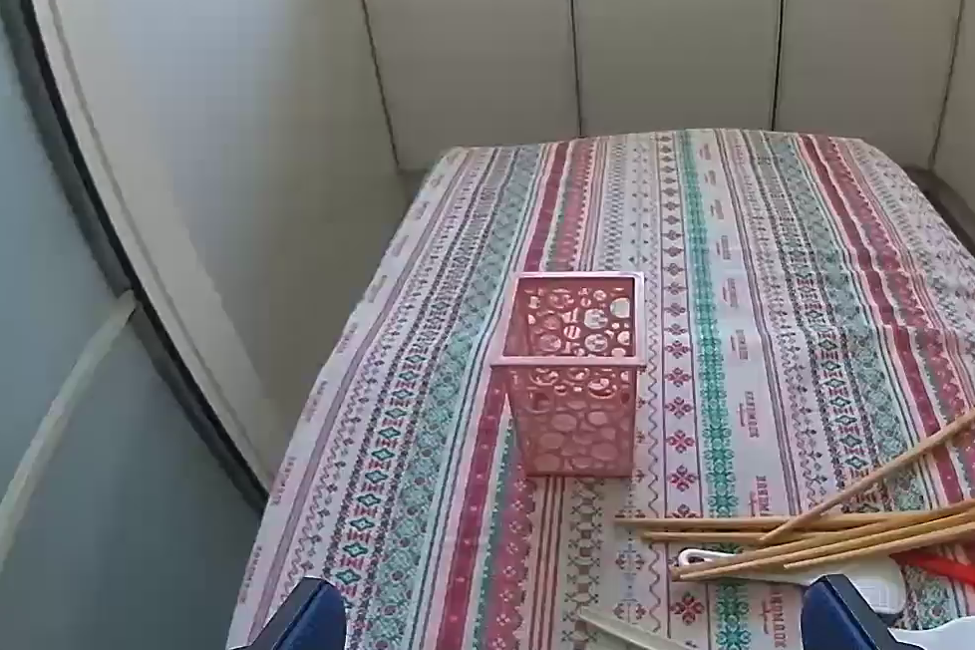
<question>Depth reading at the pink lattice holder? Measure in mm. Reply in plain English.</question>
<answer>Somewhere near 331 millimetres.</answer>
<question>how long is the pink lattice holder actually, not in the image
Measure in mm. Reply in plain English.</question>
<answer>Estimated 121 millimetres.</answer>
<question>I'm wondering whether the pink lattice holder is less wide than 200 millimetres. (yes/no)</question>
<answer>yes</answer>
